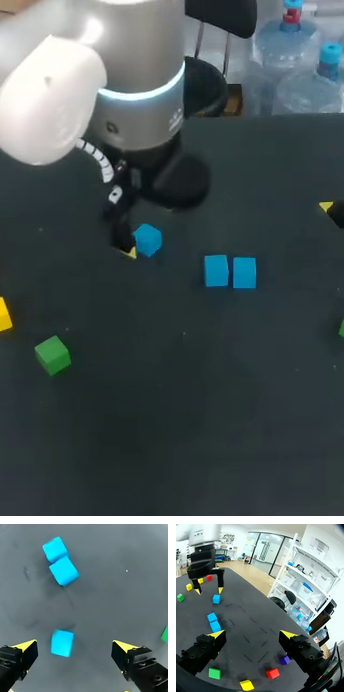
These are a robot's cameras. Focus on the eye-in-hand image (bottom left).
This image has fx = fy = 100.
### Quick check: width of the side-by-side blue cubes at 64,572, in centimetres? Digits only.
3.1

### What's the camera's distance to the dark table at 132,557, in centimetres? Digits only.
14.8

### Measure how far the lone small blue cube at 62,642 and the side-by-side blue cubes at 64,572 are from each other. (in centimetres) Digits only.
10.4

